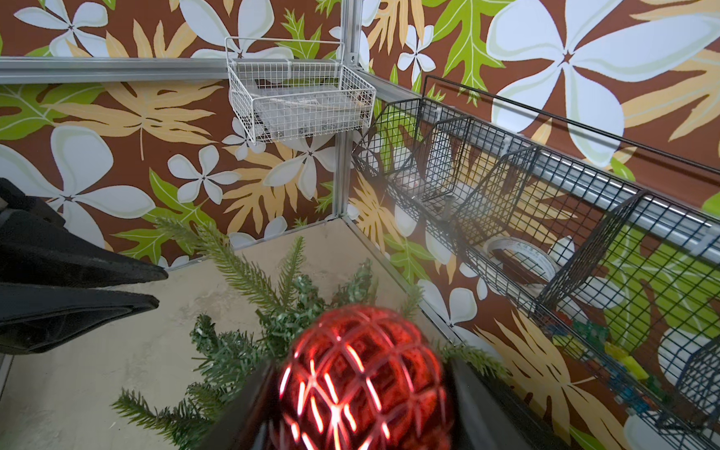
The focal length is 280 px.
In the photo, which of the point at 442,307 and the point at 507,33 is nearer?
the point at 507,33

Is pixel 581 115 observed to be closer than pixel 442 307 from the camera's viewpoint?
Yes

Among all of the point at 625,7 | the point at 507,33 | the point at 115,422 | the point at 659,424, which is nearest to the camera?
the point at 659,424

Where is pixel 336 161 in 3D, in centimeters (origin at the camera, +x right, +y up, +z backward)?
(-7.2, 18.0, -83.4)

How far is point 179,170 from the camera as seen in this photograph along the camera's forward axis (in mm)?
604

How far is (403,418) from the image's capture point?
0.220ft

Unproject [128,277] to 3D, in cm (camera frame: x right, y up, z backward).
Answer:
(-15.3, -3.2, -18.3)

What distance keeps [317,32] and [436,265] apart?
55.4 cm

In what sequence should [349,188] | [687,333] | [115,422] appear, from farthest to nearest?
[349,188] → [115,422] → [687,333]

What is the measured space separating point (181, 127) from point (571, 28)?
661mm

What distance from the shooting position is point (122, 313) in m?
0.169

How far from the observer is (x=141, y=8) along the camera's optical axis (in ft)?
1.441

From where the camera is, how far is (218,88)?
564mm

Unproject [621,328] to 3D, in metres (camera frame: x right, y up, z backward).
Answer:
(0.332, -0.122, -0.359)

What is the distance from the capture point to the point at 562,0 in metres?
0.315

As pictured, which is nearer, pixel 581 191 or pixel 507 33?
pixel 581 191

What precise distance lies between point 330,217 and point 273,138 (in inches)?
17.66

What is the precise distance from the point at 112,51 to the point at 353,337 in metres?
0.625

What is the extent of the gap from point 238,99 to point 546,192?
21.31 inches

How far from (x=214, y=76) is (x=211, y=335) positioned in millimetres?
514

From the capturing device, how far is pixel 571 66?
1.065ft

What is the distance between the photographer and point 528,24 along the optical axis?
0.350m

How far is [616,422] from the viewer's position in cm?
39.7
